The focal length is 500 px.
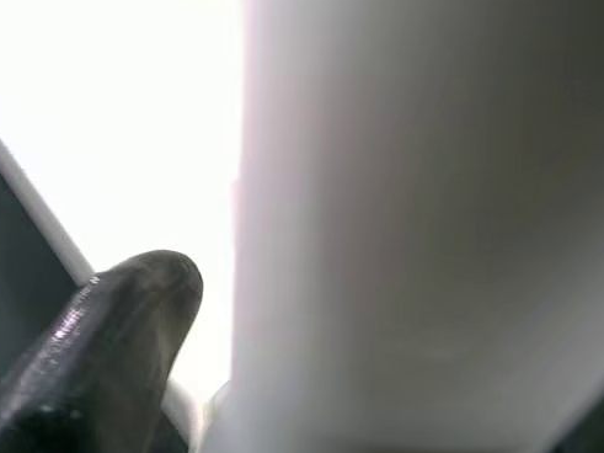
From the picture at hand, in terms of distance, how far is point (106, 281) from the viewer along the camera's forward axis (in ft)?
0.249

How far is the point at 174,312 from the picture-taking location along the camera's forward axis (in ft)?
0.281

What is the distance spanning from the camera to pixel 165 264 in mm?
89

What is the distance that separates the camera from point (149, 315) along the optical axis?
76mm

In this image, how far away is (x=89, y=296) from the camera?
0.235 ft

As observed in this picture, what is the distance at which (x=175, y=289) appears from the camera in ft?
0.286
